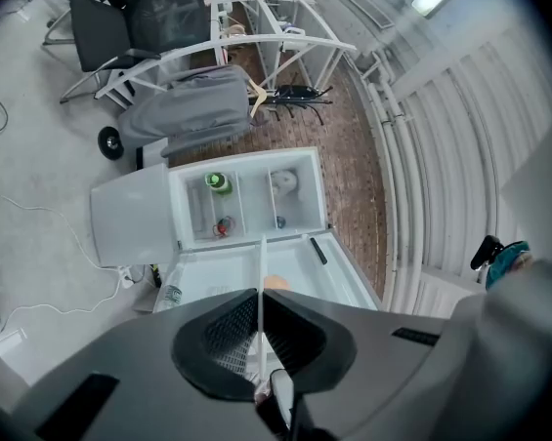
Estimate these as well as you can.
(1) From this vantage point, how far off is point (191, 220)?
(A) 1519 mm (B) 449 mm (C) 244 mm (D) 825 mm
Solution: D
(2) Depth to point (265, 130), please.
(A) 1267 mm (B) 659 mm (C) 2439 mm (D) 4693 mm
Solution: A
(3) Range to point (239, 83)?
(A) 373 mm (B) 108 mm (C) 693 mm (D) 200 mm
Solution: C
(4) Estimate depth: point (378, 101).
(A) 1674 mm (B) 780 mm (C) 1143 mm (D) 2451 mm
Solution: C
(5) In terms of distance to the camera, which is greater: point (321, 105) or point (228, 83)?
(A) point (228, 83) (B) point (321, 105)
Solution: B
